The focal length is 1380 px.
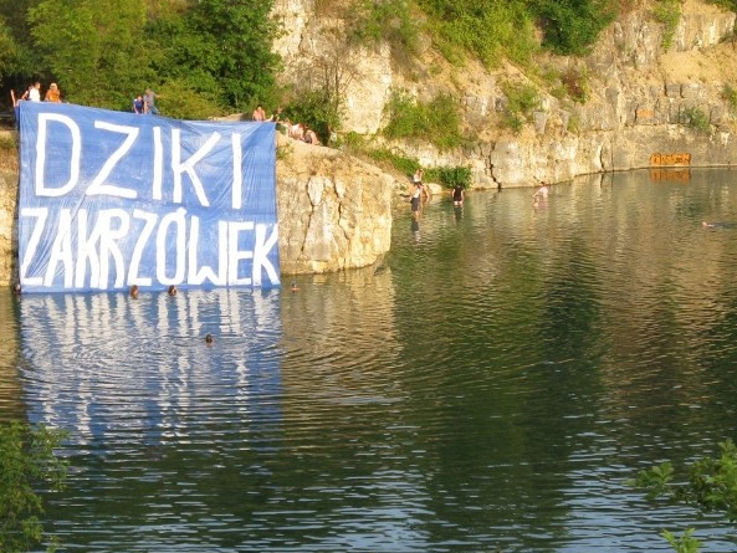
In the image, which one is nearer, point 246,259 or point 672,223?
point 246,259

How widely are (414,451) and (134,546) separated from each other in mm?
7504

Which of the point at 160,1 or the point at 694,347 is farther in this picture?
the point at 160,1

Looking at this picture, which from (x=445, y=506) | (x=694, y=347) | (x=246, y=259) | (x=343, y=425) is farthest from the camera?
(x=246, y=259)

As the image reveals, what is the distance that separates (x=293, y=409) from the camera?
111 feet

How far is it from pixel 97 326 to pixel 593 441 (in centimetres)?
1812

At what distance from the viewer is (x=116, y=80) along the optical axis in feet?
191

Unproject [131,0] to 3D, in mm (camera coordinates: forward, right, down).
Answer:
(62051, -10700, -12436)

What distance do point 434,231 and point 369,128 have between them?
54.2 feet

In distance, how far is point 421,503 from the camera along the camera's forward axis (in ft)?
88.4

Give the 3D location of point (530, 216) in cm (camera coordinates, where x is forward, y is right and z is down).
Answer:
(6845, 801, -296)

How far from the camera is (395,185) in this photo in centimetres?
7463

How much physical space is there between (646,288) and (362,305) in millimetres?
10519

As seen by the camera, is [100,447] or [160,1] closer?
[100,447]

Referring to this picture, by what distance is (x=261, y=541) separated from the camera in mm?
25114

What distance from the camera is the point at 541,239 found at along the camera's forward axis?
6090 cm

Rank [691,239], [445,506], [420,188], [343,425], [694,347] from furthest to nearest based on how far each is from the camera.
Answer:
[420,188] > [691,239] > [694,347] > [343,425] > [445,506]

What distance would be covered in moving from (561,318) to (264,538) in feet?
67.8

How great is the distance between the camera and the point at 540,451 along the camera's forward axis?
30.2 m

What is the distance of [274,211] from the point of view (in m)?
49.5

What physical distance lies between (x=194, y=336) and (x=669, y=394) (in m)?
14.5

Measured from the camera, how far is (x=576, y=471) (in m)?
28.8

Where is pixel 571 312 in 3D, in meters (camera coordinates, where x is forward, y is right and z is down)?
(44.83, 6.58, 1.17)
